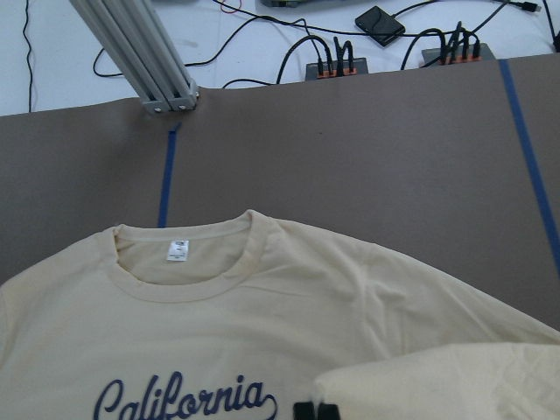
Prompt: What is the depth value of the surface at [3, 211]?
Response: 50.3 centimetres

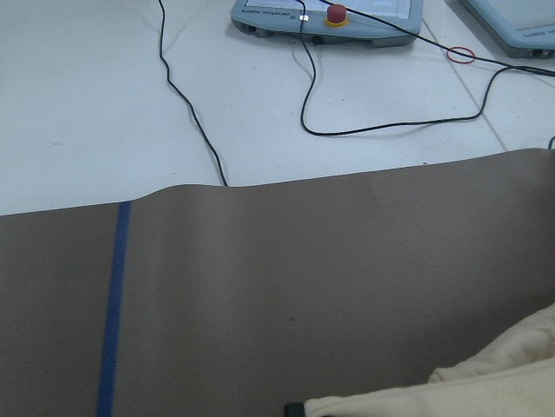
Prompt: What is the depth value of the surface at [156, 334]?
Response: 26.5 centimetres

